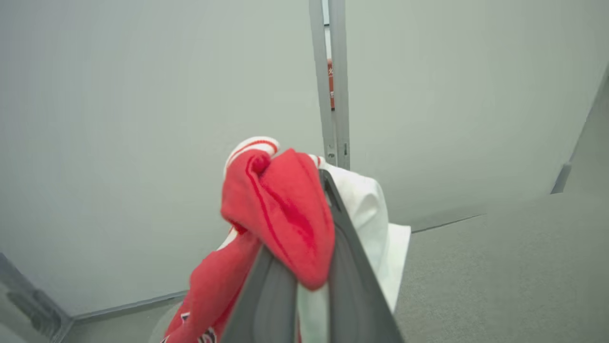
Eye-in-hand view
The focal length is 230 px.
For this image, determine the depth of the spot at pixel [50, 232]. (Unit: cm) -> About 61.0 cm.
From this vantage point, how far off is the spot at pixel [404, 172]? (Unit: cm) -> About 75.6 cm.
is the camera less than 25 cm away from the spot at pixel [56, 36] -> No.
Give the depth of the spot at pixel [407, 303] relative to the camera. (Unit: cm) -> About 37.9 cm.
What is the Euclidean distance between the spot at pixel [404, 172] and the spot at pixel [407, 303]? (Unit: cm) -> About 45.6 cm.
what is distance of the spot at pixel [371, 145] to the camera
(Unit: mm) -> About 684 mm.
